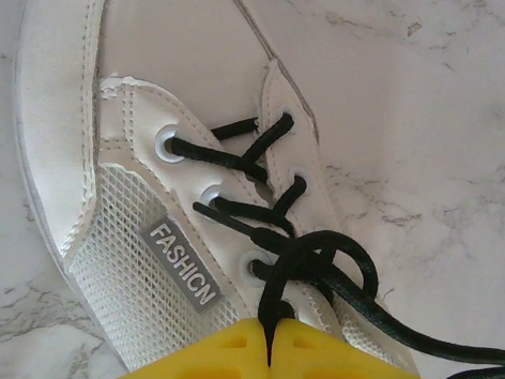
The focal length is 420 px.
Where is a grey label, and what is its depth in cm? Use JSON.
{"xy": [165, 237], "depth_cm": 10.9}
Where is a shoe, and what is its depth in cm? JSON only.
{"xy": [165, 119], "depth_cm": 11.0}
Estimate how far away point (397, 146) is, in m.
0.225
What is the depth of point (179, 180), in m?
0.110
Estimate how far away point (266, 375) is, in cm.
7.0
